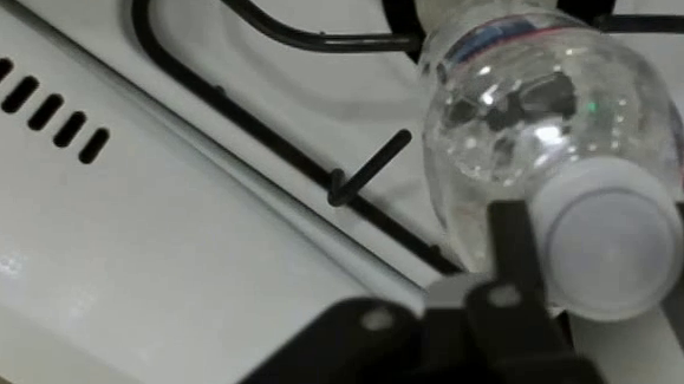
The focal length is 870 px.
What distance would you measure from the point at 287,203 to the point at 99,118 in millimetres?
92

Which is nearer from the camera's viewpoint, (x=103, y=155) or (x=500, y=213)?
(x=500, y=213)

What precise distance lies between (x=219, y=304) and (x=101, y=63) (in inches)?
4.53

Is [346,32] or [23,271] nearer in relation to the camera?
[23,271]

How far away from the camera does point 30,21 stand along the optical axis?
370 mm

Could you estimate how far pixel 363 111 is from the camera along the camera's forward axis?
1.298 ft

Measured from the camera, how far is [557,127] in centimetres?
17.2

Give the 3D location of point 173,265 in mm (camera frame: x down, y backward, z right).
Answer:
(29, -355, -66)

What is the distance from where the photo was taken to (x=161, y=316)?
34.5 centimetres

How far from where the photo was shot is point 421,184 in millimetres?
412

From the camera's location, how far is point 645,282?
0.499 feet

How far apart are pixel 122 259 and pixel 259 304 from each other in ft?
0.199

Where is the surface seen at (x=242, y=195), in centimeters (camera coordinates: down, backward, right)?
(0.1, -39.0, -4.3)

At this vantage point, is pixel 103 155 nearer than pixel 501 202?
No

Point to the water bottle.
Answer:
(548, 97)

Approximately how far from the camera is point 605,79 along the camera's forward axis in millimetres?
176

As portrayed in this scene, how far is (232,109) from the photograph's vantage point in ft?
1.271

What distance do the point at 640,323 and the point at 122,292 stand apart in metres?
0.268
